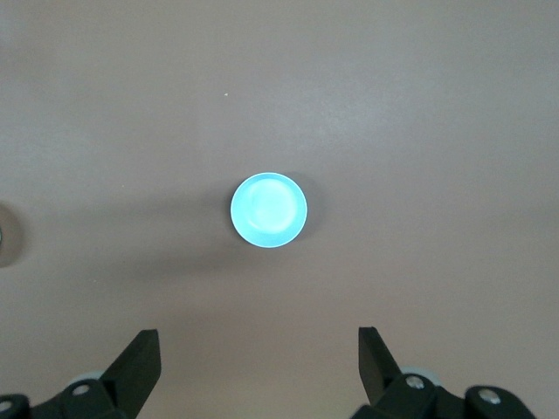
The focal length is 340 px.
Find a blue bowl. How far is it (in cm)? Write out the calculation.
Position in the image: (268, 204)
Edge pixels: (231, 210), (307, 210)
Span in pixels = 307 - 231 = 76 px
Physical span ≈ 12.6 cm
Distance from the camera = focal length × physical span / span in pixels = 340 × 12.6 / 76 = 56.4 cm
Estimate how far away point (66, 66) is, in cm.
53.5
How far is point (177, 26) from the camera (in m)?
0.526
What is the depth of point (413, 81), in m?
0.545
